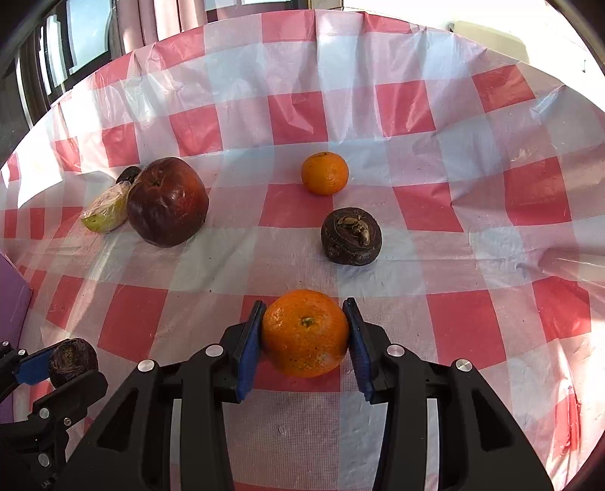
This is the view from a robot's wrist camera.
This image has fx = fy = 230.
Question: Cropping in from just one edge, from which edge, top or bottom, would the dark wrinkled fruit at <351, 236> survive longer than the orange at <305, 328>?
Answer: Bottom

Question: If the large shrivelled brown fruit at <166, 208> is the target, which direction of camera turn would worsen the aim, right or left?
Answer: Right

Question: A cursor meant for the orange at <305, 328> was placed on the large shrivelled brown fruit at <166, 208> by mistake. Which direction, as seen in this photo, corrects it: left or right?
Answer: Right

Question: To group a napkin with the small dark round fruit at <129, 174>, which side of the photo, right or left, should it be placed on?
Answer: Left

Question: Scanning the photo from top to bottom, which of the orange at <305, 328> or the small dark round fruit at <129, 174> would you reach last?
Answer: The orange

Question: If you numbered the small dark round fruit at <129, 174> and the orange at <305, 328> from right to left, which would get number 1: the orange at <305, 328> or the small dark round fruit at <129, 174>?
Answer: The orange

